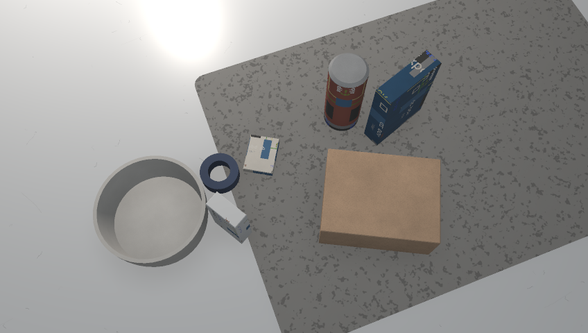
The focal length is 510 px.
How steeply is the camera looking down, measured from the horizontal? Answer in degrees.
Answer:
68°
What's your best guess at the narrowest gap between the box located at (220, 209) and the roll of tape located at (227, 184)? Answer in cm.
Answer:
2.7 cm
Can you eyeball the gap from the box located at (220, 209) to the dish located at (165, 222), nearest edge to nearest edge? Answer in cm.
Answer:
0.5 cm
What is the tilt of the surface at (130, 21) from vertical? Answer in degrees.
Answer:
90°
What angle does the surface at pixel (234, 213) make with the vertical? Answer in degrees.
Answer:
90°
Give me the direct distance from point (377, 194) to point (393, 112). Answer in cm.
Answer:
11.4 cm
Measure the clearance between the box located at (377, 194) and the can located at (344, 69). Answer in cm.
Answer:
5.8 cm
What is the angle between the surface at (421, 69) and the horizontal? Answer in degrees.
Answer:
0°
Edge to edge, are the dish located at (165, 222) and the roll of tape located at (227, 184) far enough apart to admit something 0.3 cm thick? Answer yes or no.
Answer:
Yes
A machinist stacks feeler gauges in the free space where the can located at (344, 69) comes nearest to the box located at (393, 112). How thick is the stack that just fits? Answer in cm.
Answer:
1.8 cm
